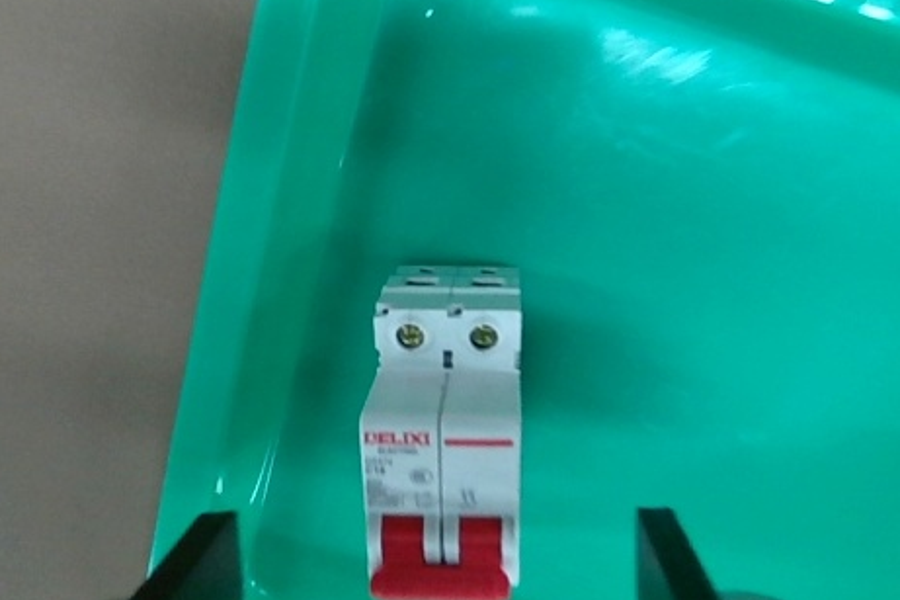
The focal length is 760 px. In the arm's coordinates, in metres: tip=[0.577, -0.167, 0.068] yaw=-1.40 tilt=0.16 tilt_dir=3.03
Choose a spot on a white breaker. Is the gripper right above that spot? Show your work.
White breaker: at (446, 428)
Spot straight below the gripper: (440, 508)
Gap right in the image ≈ 0.002 m
Gap up in the image ≈ 0.020 m
Image right, in the arm's axes = (cos(yaw), sin(yaw)) = (cos(-1.40), sin(-1.40)) = (0.170, -0.985)
Image up, in the arm's axes = (-sin(yaw), cos(yaw)) = (0.985, 0.170)
Move = gap right · image right + gap up · image up = 0.002 · (0.170, -0.985) + 0.020 · (0.985, 0.170) = (0.020, 0.001) m
Goal = tip + move = (0.577, -0.167) + (0.020, 0.001) = (0.597, -0.166) m
Distance to move = √(0.020² + 0.001²) = 0.02002 m
Lined up (within 0.02 m)? 0.02002 ≥ 0.02, so no
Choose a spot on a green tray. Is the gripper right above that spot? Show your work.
Green tray: at (735, 272)
Spot straight below the gripper: (440, 508)
Gap right in the image ≈ 0.081 m
Gap up in the image ≈ 0.038 m
Image right, in the arm's axes = (cos(yaw), sin(yaw)) = (cos(-1.40), sin(-1.40)) = (0.170, -0.985)
Image up, in the arm's axes = (-sin(yaw), cos(yaw)) = (0.985, 0.170)
Move = gap right · image right + gap up · image up = 0.081 · (0.170, -0.985) + 0.038 · (0.985, 0.170) = (0.051, -0.073) m
Goal = tip + move = (0.577, -0.167) + (0.051, -0.073) = (0.628, -0.240) m
Distance to move = √(0.051² + (-0.073)²) = 0.089 m
Lined up (within 0.02 m)? 0.089 ≥ 0.02, so no
